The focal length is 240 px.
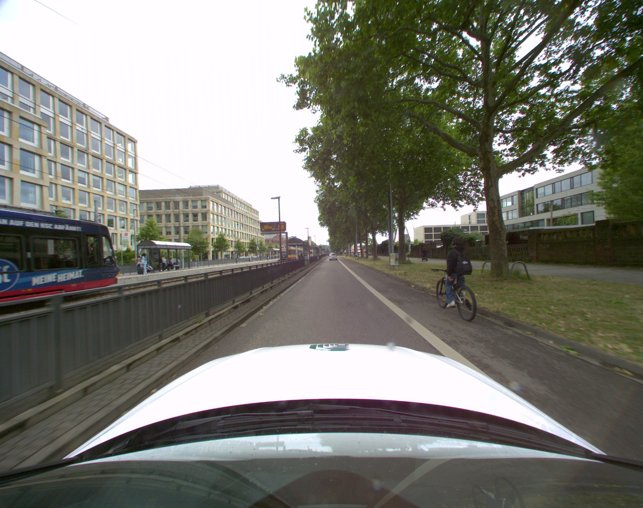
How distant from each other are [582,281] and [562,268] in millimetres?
6033

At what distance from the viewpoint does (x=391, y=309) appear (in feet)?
20.8

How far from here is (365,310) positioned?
20.8 feet

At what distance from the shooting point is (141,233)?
37.6 metres

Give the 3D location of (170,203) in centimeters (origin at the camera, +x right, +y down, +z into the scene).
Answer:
(-4599, -1445, 7112)

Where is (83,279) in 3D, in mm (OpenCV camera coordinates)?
(-10244, 1113, 10184)

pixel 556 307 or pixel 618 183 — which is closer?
pixel 556 307

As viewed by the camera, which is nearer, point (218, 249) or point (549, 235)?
point (549, 235)

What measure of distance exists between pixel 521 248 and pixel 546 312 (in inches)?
719

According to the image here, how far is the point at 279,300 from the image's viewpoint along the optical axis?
316 inches

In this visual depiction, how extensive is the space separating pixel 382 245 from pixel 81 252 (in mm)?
69265

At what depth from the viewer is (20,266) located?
815cm

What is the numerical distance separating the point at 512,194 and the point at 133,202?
96893mm

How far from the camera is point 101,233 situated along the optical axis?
36.8ft

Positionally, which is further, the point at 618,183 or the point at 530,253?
the point at 618,183

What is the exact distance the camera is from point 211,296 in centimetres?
538

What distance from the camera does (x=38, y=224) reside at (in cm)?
874

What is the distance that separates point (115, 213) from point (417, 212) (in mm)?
62231

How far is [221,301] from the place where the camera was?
19.5ft

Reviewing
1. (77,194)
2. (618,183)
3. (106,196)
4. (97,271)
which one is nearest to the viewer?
(97,271)

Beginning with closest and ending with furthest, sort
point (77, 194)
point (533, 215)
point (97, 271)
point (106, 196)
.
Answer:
point (97, 271) < point (77, 194) < point (106, 196) < point (533, 215)

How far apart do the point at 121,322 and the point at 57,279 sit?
9.80 metres

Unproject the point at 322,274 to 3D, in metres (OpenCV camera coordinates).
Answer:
(-0.27, 1.60, 18.13)
